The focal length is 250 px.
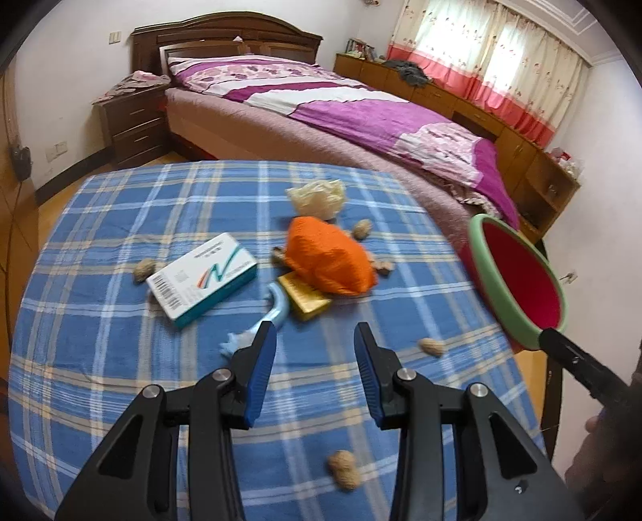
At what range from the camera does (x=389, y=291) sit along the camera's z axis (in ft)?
0.810

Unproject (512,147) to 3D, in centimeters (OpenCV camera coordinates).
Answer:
(213.8, -129.9, 184.5)

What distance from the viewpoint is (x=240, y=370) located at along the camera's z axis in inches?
3.21

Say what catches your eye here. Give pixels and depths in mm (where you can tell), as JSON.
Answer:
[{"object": "yellow packet", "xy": [304, 299], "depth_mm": 199}, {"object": "light blue tube", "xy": [280, 308], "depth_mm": 191}, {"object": "nightstand", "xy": [133, 124], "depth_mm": 1004}, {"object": "crumpled clear bag", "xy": [317, 196]}, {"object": "purple quilt", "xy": [361, 108]}, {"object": "blue plaid table", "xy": [120, 225], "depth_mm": 221}]

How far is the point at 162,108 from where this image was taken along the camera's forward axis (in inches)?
43.29

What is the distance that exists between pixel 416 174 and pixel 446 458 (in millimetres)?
746

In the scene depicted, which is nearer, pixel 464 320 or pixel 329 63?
pixel 464 320

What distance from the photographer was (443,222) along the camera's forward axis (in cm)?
65.7

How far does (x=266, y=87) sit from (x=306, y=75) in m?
0.831

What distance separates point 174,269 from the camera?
0.604 ft

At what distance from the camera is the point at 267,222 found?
0.274 meters

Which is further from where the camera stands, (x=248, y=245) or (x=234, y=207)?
(x=234, y=207)

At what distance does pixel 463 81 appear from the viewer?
79.94 inches

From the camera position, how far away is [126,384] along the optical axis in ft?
0.421

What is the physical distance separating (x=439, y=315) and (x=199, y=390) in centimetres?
24.3

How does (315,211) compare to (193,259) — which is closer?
(193,259)

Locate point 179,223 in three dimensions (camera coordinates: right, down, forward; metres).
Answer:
(-0.156, -0.047, 0.243)

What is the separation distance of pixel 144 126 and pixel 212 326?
1634 millimetres
